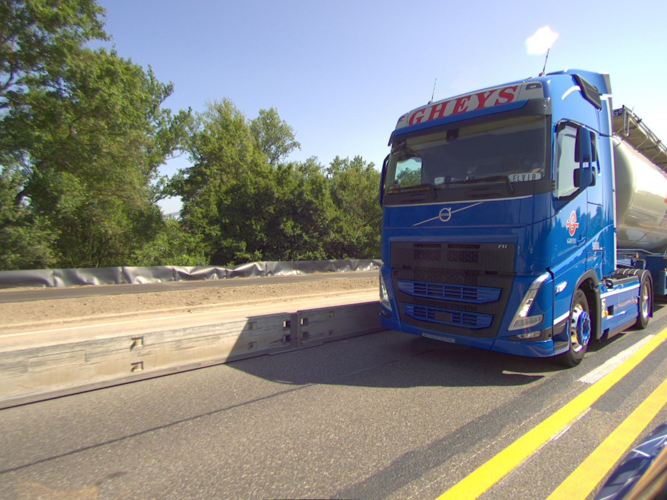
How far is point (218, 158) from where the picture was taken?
72.0 feet

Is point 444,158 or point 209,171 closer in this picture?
point 444,158

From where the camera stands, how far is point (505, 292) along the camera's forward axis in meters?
4.96

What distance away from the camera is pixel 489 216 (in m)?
5.10

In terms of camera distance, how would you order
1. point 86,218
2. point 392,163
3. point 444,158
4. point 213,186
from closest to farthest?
point 392,163 → point 444,158 → point 213,186 → point 86,218

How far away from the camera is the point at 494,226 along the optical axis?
5.06m

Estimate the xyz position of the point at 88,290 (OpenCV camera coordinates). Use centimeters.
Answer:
(-624, 99, 1024)

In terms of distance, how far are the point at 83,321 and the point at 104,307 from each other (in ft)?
2.57

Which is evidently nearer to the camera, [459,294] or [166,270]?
[459,294]

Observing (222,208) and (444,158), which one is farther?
(222,208)

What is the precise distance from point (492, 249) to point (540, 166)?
4.73ft

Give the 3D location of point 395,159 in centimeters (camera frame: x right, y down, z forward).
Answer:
(98, -139, 665)

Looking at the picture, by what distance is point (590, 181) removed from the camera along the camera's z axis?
18.2ft

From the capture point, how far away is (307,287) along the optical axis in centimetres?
1265

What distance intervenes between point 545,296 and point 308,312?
532cm

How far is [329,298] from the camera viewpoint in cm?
1146

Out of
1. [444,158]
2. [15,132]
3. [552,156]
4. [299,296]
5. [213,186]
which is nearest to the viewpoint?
[552,156]

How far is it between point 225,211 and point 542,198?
1527cm

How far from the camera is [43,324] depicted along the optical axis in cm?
725

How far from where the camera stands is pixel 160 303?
9.26 meters

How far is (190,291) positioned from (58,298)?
293 cm

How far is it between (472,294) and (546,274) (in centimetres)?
87

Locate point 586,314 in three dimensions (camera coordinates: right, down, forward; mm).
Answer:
(3191, 785, 5406)
